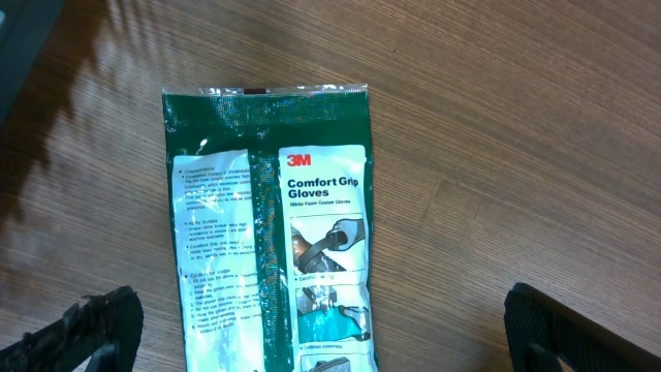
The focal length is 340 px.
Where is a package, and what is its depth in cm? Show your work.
Pixel: (270, 146)
Edges: (173, 232), (372, 227)
Size in pixels = √((372 - 173)² + (232 - 227)²) = 199 px
Real size ≈ 13.3 cm
Distance from the camera = focal length · real size / size in pixels = 340 · 13.3 / 199 = 22.7 cm
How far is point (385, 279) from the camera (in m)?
0.249
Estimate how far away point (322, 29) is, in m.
0.253
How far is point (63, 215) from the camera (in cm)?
21.9
